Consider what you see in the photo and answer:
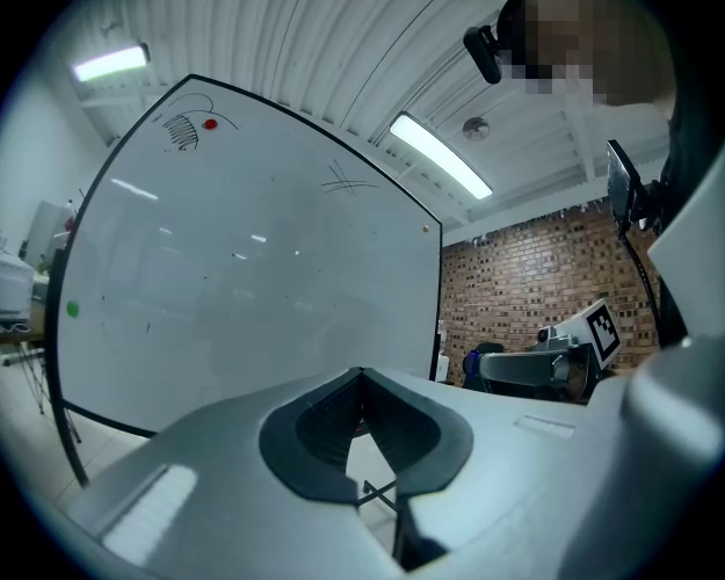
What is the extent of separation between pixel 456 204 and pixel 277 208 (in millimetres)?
2591

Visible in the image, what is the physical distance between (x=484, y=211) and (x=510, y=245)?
0.69 meters

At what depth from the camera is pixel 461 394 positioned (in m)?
0.06

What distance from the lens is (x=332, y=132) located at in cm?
134.1

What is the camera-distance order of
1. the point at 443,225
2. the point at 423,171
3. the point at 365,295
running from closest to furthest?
the point at 365,295 < the point at 423,171 < the point at 443,225

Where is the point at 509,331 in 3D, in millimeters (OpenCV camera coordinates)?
(1591, 458, 1549)

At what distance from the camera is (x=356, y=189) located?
20.12 inches

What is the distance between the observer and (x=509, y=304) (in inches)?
63.44

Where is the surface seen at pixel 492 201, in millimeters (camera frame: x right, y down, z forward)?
(1803, -1221, 1934)

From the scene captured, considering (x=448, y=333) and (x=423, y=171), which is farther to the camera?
(x=448, y=333)

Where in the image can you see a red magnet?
(210, 125)

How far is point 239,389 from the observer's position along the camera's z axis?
295mm

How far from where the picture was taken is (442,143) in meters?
1.01

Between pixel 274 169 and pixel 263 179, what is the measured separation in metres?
0.04

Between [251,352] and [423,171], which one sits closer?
[251,352]

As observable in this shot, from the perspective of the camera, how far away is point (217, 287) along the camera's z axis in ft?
0.94

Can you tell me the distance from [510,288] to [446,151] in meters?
1.58

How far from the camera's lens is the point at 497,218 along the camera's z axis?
6.163 feet
